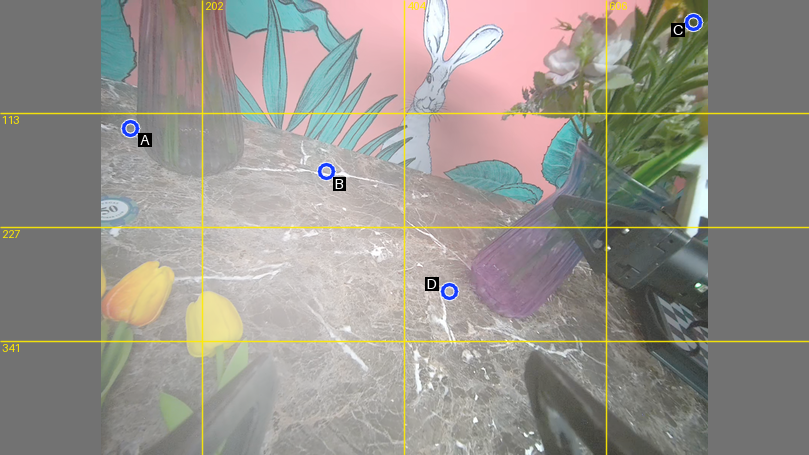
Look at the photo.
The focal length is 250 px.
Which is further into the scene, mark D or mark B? mark B
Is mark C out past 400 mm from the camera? no
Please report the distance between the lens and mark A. approximately 312 mm
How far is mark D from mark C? approximately 331 mm
